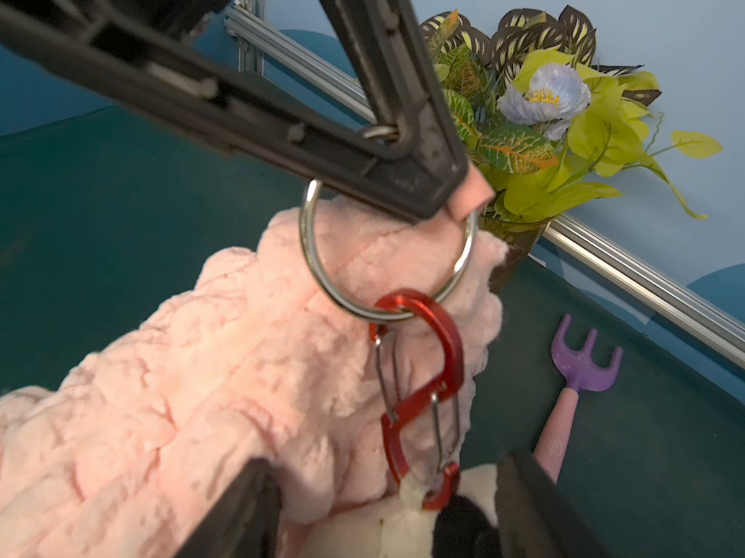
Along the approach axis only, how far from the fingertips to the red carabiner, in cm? Around 1.8 cm.
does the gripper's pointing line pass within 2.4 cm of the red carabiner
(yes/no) No.
